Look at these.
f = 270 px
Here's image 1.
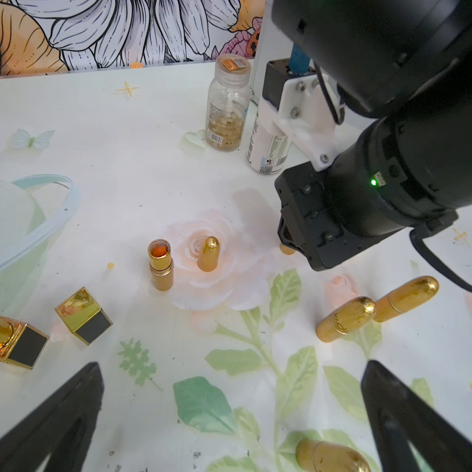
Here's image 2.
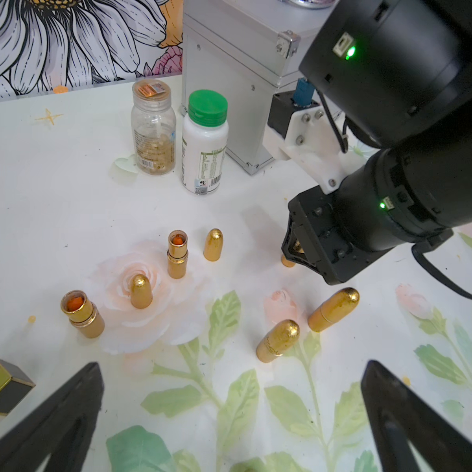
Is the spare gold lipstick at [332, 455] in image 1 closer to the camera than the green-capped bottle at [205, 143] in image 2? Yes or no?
yes
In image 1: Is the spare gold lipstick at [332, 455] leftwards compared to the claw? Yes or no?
no
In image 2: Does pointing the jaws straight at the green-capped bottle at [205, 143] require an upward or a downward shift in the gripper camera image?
up
